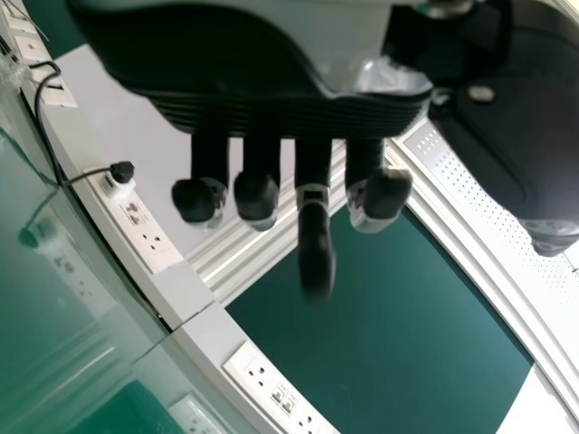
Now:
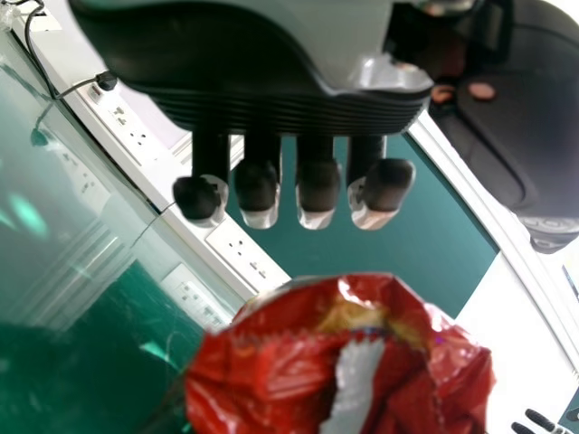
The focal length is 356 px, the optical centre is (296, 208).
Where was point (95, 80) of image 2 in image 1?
[109, 169]
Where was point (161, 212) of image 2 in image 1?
[172, 331]
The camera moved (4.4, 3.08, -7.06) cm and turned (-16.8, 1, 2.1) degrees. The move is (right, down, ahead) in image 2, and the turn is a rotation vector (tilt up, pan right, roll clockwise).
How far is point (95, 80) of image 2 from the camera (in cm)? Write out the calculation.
Match in image 1: (109, 169)
Lens distortion: too large to triangulate
Depth by eye ≈ 53.6 cm
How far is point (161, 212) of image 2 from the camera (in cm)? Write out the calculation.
Match in image 1: (172, 331)
Lens distortion: too large to triangulate
Depth by eye ≈ 55.2 cm
